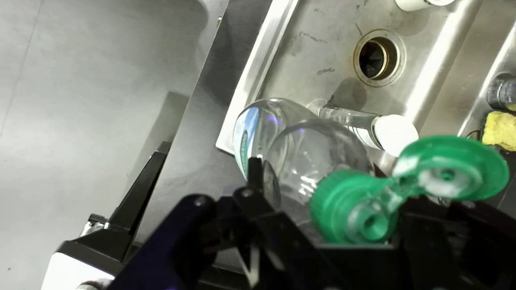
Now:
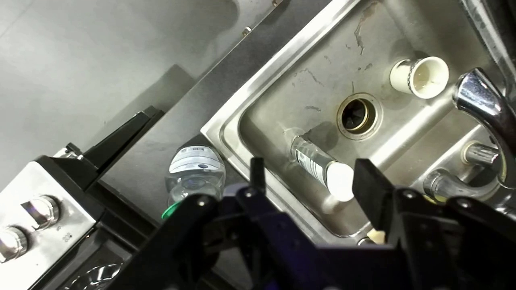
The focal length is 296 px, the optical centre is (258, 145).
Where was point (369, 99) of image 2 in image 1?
[382, 34]
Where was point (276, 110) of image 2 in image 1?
[287, 90]
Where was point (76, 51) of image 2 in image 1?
[73, 120]
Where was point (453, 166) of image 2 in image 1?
[514, 65]
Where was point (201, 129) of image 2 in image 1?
[217, 144]
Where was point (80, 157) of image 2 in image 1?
[106, 225]
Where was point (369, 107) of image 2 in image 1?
[385, 44]
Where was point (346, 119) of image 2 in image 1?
[365, 68]
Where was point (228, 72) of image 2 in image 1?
[219, 70]
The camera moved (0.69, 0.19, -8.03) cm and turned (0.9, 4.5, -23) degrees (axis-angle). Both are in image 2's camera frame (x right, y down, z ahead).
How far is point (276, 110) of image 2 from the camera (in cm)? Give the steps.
In image 1: (287, 90)
Lens distortion: small
Without the rotation = (287, 90) rotated by (-0.9, -4.5, 23) degrees = (282, 106)
Disparity in x = 282 − 276 = 6 px, too small to triangulate
Estimated depth ≈ 66.3 cm
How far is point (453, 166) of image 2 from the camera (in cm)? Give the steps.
In image 1: (514, 65)
Lens distortion: small
Without the rotation = (514, 65) rotated by (-0.9, -4.5, 23) degrees = (485, 170)
Disparity in x = 485 − 453 = 32 px
Pixels from centre = 485 − 258 = 227 px
Depth = (focal length × move right − pixels from centre × move ahead) ÷ disparity = (296 × 0.69 − 227 × (-8.03)) ÷ 32 = (204.24 − (-1822.81)) ÷ 32 = 2027.05 ÷ 32 = 63.3 cm
